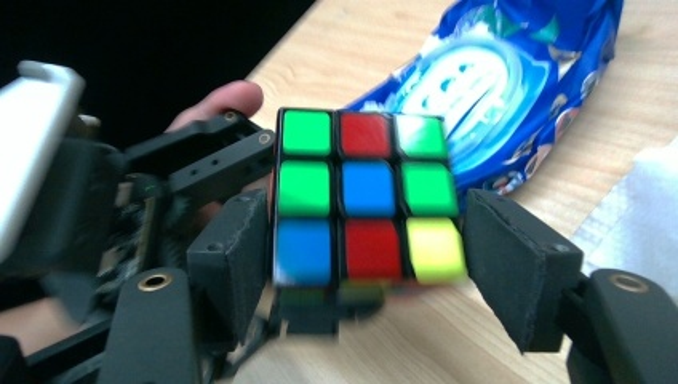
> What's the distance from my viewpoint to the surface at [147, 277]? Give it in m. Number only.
0.066
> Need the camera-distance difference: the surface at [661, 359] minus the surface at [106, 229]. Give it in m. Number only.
-0.075
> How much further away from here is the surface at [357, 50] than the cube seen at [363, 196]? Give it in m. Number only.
0.245
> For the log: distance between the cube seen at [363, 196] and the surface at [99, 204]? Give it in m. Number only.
0.089
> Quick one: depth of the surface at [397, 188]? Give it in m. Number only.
0.121
